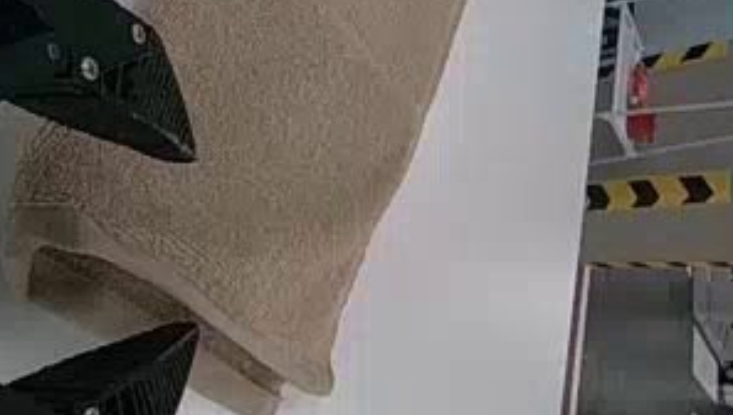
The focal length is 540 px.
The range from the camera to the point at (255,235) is 24.1 centimeters.
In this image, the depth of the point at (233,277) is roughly 22.7 centimeters.
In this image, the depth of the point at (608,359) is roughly 333.3 centimeters.
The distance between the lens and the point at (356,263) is 29.5 centimeters.
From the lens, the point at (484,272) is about 42.7 centimeters away.
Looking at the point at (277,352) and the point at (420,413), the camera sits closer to the point at (277,352).
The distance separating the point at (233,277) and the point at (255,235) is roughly 2.3 centimeters.
